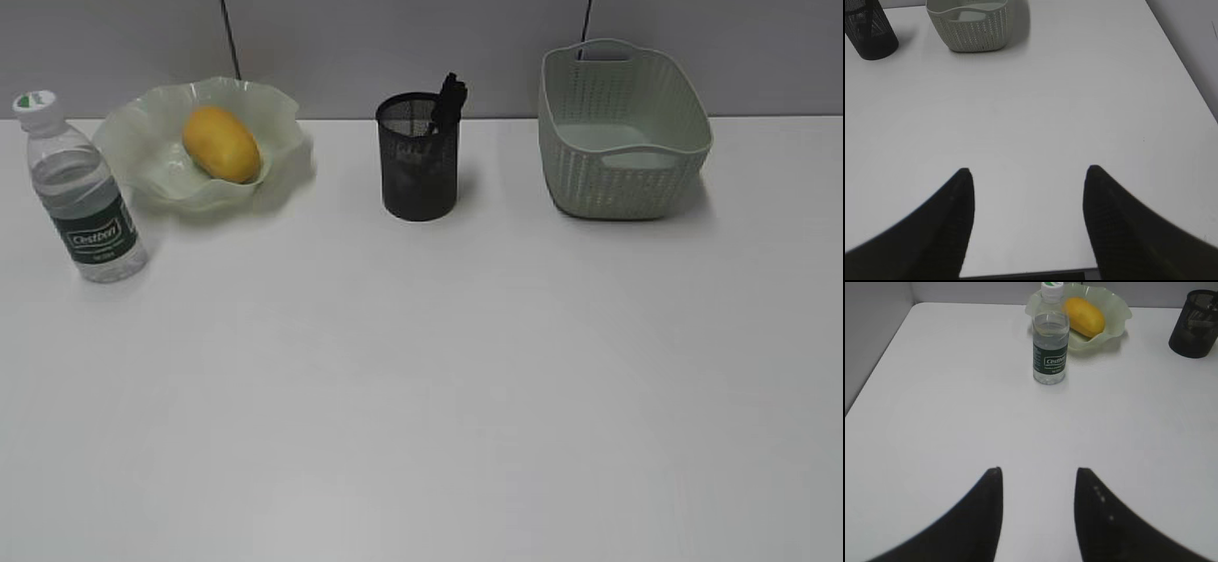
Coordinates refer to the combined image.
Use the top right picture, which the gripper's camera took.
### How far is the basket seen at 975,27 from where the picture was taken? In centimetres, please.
48.9 cm

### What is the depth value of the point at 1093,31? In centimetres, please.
55.8 cm

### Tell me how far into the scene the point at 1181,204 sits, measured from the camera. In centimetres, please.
34.1 cm

